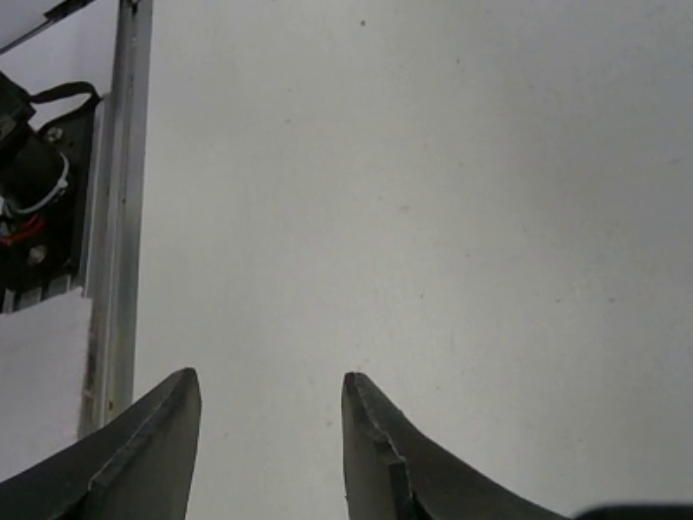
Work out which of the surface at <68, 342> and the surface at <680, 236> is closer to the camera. The surface at <680, 236>.
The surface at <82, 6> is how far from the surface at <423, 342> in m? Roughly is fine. Roughly 0.65 meters.
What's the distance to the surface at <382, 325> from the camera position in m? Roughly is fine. Roughly 0.39 meters.
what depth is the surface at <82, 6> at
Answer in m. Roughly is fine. Roughly 0.80 meters.
